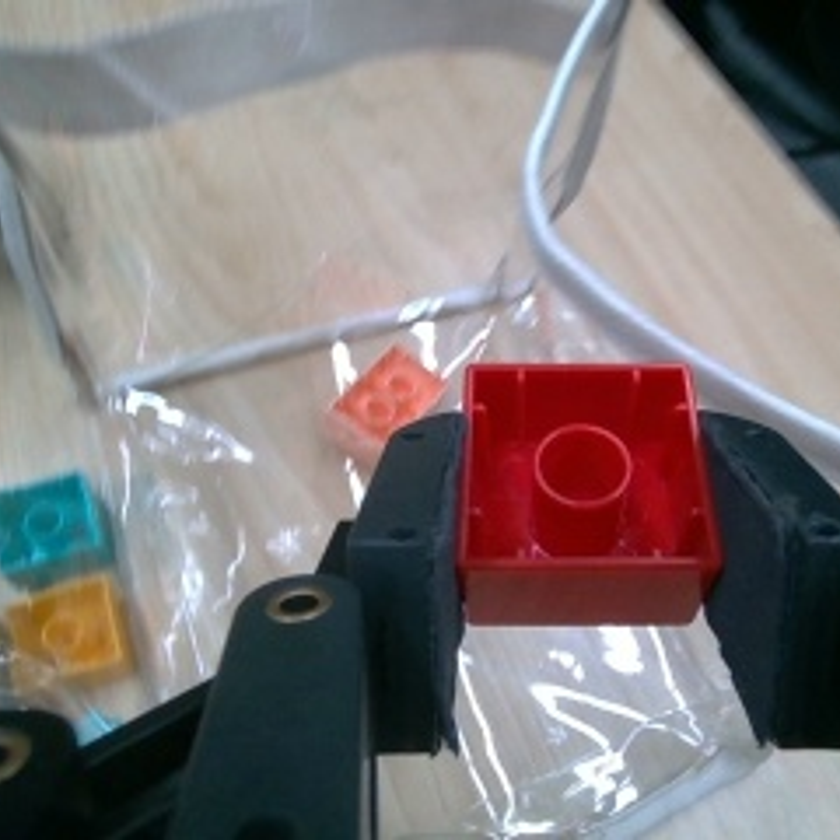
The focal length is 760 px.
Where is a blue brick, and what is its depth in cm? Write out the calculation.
Location: (50, 533)
Edges: (39, 484), (61, 580)
Size in the image = √((61 − 39)² + (580 − 484)²) = 98 px
Real size ≈ 3.6 cm
Distance from the camera = focal length × real size / size in the image = 760 × 3.6 / 98 = 27.9 cm
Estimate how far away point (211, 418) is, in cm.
32.4
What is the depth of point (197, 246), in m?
0.372
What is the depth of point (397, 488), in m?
0.082
